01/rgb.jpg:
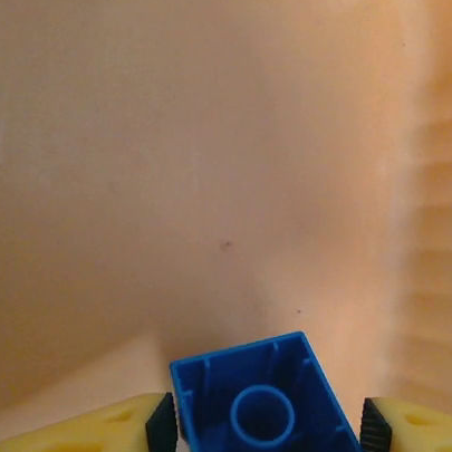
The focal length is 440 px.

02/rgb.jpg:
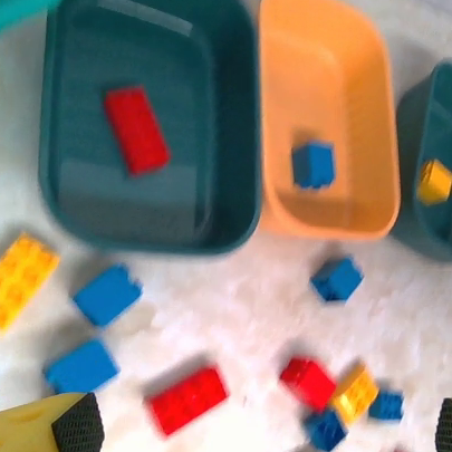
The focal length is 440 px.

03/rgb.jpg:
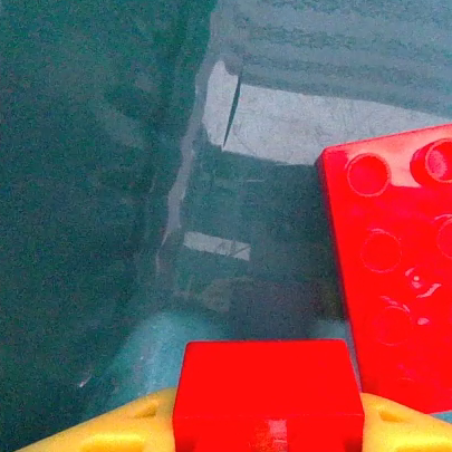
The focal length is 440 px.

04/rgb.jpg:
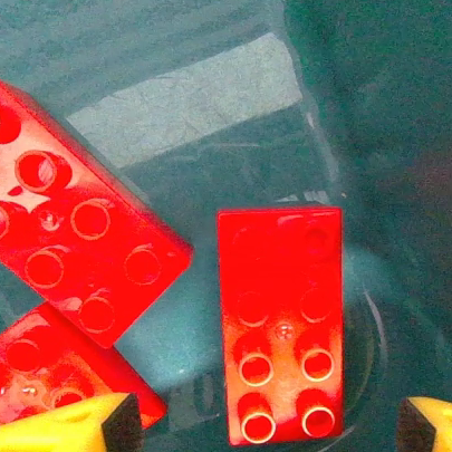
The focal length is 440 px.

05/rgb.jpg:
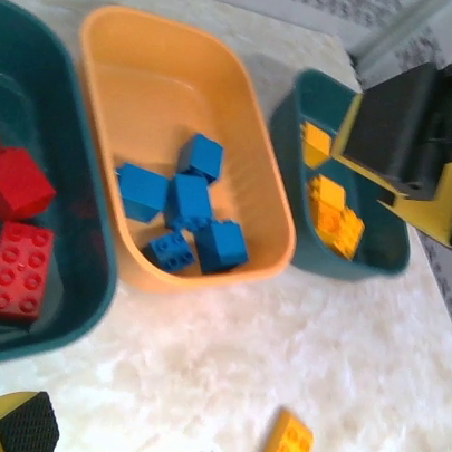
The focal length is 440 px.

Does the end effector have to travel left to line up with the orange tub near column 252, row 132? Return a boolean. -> true
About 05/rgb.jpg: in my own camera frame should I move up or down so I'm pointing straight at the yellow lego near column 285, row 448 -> Down, in the camera frame.
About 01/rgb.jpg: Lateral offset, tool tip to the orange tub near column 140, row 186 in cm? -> About 3.3 centimeters left, I think.
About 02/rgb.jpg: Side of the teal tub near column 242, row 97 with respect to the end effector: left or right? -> Confirmed: left.
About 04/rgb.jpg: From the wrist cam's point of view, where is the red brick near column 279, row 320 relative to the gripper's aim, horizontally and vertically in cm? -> 0.2 centimeters right and 0.8 centimeters up.
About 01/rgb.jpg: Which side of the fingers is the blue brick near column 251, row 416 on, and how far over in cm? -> 0.4 centimeters left to line up with the blue brick near column 251, row 416.
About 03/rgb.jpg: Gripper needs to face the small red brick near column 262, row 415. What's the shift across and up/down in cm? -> You'd go 0.1 centimeters left and 1.9 centimeters up.
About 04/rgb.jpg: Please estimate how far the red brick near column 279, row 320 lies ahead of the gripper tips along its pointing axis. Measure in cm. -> 2.5 centimeters or so.
